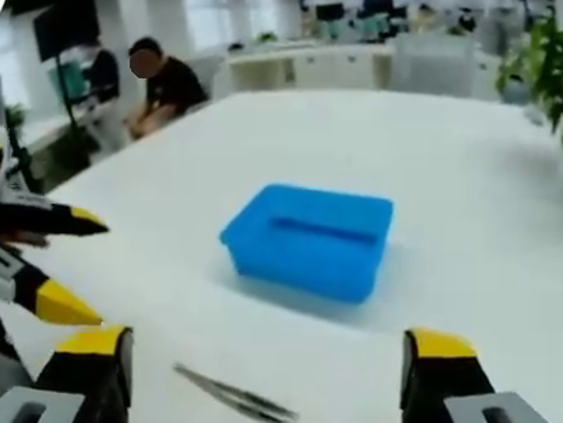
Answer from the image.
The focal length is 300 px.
camera to the point at column 267, row 180 longer than camera to the point at column 375, row 7? Answer yes or no.
No.

The point at column 384, row 369 and the point at column 376, row 59: which of them is farther from the lens? Use a full sentence.
In terms of distance to the camera, between the point at column 384, row 369 and the point at column 376, row 59 the larger belongs to the point at column 376, row 59.

The point at column 46, row 291 — depth? Use a full sentence.
The camera is separated from the point at column 46, row 291 by 14.8 centimeters.

What is the distance between the camera and the point at column 258, row 145? Use a full sentence.
The camera sees the point at column 258, row 145 at a depth of 67.8 centimeters.

How long would a straight line from the point at column 384, row 369 to the point at column 376, row 59 be? Use a full sentence.
The distance from the point at column 384, row 369 to the point at column 376, row 59 is 265.5 centimeters.

Quick one: depth of the point at column 369, row 64? Use a full sentence.
By my estimate, the point at column 369, row 64 is 226.6 centimeters from the camera.

